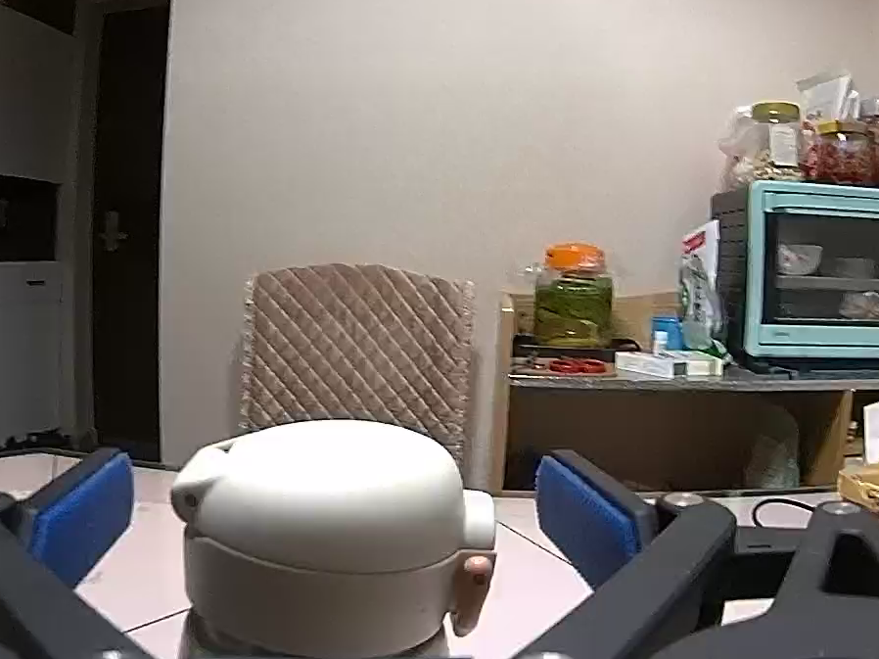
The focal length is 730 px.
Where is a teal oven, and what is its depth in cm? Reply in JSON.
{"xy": [839, 268], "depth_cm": 101.4}
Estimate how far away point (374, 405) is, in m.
1.298
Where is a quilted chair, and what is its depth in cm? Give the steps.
Position in the image: (358, 349)
Edge pixels: (242, 336), (473, 375)
Size in pixels = sqrt((473 - 242)**2 + (375 - 336)**2) = 234 px
Physical size ~ 42.7 cm
Depth = focal length * physical size / size in pixels = 730 * 42.7 / 234 = 133.2 cm
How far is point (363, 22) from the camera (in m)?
1.445
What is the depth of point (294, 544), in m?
0.110
